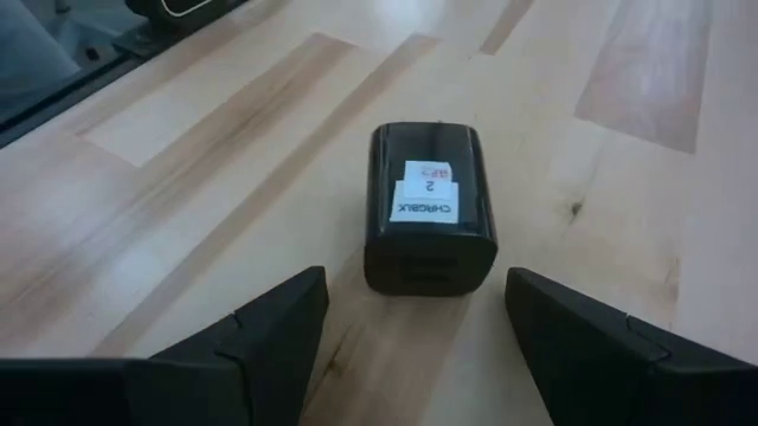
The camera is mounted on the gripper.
(1) What would a ruler say the small black charger block located at column 430, row 250 is, lengthwise? Reply in plain English.
Solution: 1.9 inches or so.
(2) Estimate the camera's range to the small black charger block located at column 430, row 250. Reply in plain English.
Solution: 3.6 inches from the camera.
(3) How wide is the small black charger block located at column 430, row 250 from the gripper's point of view? Reply in plain English.
Solution: About 1.2 inches.
